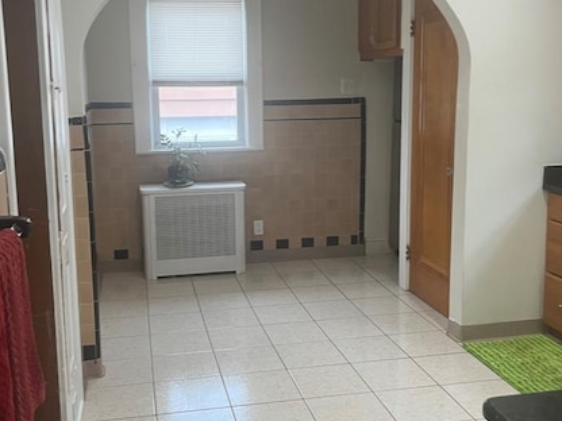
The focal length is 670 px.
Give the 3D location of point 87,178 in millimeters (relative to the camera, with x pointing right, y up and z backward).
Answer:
(-914, 150, -3126)

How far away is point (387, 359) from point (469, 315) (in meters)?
0.56

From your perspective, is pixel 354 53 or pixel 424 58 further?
pixel 354 53

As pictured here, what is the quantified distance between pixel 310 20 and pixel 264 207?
1492mm

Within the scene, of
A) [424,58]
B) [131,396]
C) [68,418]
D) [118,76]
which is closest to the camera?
[68,418]

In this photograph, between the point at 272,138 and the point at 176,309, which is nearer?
the point at 176,309

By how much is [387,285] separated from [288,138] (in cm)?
139

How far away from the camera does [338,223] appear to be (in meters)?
5.45

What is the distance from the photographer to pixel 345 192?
5.41 m

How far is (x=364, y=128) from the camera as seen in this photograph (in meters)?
5.35

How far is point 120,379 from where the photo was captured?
3.29 m

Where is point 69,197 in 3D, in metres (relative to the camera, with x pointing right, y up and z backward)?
(-0.91, 0.06, -2.86)

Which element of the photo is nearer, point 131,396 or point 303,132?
point 131,396

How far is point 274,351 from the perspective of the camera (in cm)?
361

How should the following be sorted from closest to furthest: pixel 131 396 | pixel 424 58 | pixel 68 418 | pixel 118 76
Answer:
pixel 68 418, pixel 131 396, pixel 424 58, pixel 118 76

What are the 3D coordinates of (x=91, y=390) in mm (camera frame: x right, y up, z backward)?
(-899, -853, -3166)

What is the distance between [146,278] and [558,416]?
158 inches

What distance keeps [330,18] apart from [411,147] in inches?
57.3

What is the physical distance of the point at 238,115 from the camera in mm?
5202

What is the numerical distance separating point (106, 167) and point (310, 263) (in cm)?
174

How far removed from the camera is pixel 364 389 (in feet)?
10.4

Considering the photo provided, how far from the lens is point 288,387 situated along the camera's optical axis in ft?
10.5

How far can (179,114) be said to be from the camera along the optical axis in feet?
16.7
